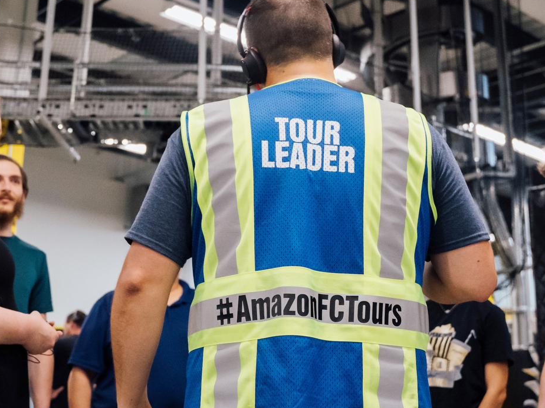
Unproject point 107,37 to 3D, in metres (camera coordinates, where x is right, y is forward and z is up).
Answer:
(-1.54, 6.22, 1.55)

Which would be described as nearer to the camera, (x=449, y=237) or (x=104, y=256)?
(x=449, y=237)

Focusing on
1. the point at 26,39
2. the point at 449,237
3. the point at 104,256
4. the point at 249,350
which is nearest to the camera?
the point at 249,350

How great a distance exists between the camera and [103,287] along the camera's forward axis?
402 inches

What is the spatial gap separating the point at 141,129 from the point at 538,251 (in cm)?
349

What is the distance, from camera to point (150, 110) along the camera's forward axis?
5469mm

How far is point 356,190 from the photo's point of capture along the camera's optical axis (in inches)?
44.4

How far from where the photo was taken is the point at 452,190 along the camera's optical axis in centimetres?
124

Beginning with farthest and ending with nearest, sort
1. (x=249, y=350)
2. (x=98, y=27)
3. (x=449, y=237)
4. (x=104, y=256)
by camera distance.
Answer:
(x=104, y=256), (x=98, y=27), (x=449, y=237), (x=249, y=350)

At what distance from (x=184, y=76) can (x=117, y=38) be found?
0.69 meters

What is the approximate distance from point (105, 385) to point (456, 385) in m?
1.38

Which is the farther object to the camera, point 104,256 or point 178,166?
point 104,256

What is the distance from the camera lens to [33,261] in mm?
2613

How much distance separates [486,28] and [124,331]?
27.1 feet

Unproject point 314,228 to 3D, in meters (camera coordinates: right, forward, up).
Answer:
(0.07, 1.10, -0.04)

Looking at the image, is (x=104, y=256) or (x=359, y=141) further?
(x=104, y=256)

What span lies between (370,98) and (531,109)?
969 centimetres

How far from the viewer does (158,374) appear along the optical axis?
7.54 ft

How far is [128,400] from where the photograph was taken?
1.17 meters

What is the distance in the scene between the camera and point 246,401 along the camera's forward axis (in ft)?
3.35

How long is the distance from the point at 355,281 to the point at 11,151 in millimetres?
6535

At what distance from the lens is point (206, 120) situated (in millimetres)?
1195

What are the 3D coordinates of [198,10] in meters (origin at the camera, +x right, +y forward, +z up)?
(-0.86, 7.79, 2.25)
